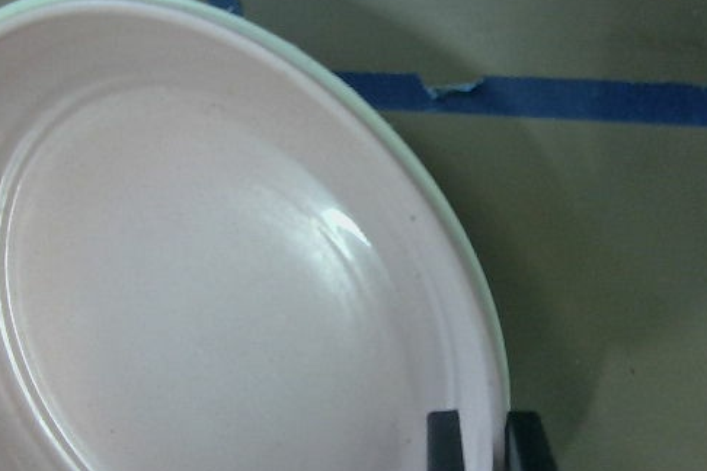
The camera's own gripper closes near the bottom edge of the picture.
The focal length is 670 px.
(1) In the camera's picture, would you move the gripper up or down to point at the cream-white plate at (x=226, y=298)?
A. up
B. down
Solution: A
